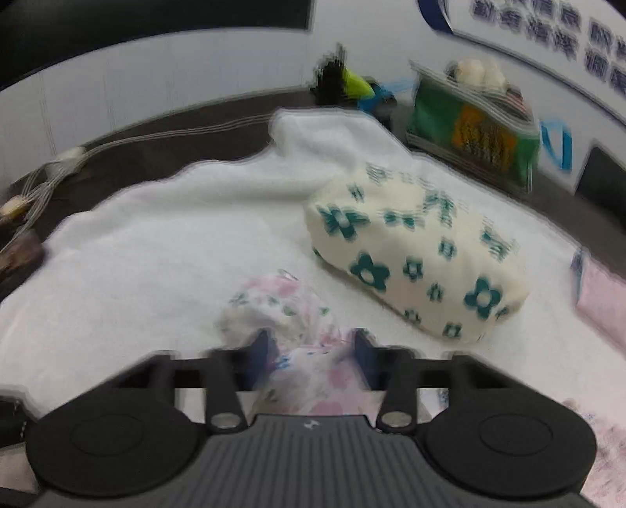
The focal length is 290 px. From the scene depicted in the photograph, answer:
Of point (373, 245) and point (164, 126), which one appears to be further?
point (164, 126)

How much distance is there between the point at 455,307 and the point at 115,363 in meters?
0.26

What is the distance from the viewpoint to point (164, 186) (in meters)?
0.30

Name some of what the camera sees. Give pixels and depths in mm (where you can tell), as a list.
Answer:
- white towel-covered tabletop (157, 242): 265 mm
- pink floral garment (274, 305)
- green packet (473, 137): 448 mm

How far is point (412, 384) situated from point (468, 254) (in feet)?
0.54

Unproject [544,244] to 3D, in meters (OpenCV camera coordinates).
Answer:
(0.353, -0.033, 0.344)

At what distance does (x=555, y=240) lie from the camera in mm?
357

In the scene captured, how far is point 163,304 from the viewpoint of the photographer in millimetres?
218

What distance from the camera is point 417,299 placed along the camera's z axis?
0.678 ft

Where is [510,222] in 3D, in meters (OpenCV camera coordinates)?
(0.300, -0.067, 0.369)

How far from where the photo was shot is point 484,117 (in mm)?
412

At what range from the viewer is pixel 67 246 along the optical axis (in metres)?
0.24

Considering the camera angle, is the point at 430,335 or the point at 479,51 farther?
the point at 479,51

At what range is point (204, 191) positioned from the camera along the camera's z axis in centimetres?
30.2

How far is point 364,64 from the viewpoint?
227.9 cm

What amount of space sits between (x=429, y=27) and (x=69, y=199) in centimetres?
273.7

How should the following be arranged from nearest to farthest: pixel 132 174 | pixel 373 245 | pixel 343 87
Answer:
pixel 373 245 → pixel 132 174 → pixel 343 87

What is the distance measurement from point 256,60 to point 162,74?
2.520 feet
